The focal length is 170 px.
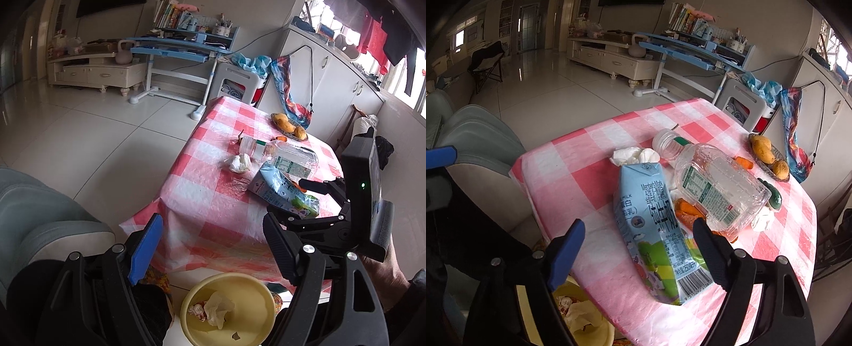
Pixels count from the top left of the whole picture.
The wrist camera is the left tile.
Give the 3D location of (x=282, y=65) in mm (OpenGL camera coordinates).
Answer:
(520, 805, -958)

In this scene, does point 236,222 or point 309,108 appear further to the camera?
point 309,108

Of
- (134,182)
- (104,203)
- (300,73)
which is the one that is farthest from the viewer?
(300,73)

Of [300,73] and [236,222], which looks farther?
[300,73]

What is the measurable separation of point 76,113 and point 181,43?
980mm

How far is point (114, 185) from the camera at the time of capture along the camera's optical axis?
654mm

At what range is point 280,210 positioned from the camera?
189mm

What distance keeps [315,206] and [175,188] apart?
0.218 metres

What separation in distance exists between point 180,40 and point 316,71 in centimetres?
103.0

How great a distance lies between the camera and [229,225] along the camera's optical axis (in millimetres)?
210

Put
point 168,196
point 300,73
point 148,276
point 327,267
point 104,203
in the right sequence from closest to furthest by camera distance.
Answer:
point 327,267
point 168,196
point 148,276
point 104,203
point 300,73

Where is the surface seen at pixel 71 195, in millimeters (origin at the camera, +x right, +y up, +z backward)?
(-645, -100, -539)

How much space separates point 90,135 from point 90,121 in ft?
0.605

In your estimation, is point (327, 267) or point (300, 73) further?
point (300, 73)

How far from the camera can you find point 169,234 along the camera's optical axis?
24.2 centimetres

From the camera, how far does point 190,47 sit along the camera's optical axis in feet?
2.916

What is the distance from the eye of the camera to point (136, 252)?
0.073m

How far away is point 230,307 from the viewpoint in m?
0.408

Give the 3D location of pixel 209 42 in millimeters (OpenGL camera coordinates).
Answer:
(-25, 1057, -1037)

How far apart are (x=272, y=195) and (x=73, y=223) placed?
15.24 inches

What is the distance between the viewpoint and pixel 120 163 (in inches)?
29.27

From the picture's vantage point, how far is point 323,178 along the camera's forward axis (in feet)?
1.231

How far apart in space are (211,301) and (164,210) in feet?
1.348
